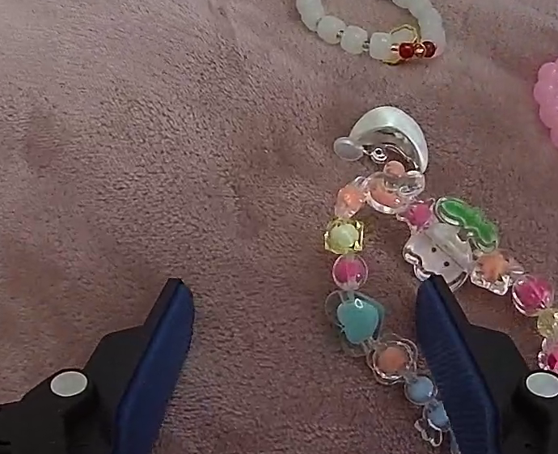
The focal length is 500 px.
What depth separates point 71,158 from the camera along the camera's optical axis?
0.13 metres

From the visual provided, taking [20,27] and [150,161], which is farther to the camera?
[20,27]

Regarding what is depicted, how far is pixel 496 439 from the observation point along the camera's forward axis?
6.7 centimetres

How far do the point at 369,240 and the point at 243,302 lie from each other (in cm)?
3.7

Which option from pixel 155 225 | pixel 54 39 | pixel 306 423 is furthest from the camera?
pixel 54 39

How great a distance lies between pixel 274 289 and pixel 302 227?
0.02 metres

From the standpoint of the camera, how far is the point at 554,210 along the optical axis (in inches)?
5.60

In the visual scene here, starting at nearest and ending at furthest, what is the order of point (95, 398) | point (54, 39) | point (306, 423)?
point (95, 398), point (306, 423), point (54, 39)

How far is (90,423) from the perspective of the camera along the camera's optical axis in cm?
7.9

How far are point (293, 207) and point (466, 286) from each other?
0.169 ft

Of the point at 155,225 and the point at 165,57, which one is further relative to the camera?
the point at 165,57

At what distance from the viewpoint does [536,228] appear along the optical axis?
0.14 metres

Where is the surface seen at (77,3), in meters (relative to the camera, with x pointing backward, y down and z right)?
(-0.168, -0.084, -0.080)

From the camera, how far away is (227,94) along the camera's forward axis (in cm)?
15.4

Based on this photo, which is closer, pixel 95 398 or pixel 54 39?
pixel 95 398

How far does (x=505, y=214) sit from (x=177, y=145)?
10.0 cm

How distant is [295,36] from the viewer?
6.87 inches

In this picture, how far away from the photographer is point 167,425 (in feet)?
0.34

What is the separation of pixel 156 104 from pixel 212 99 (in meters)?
0.02

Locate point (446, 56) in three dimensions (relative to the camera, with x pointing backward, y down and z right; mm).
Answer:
(-180, -66, 66)

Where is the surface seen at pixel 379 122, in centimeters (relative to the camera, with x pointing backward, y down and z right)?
(-15.0, -3.2, 3.1)

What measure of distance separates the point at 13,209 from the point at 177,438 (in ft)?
0.24

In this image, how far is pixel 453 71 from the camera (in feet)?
0.57
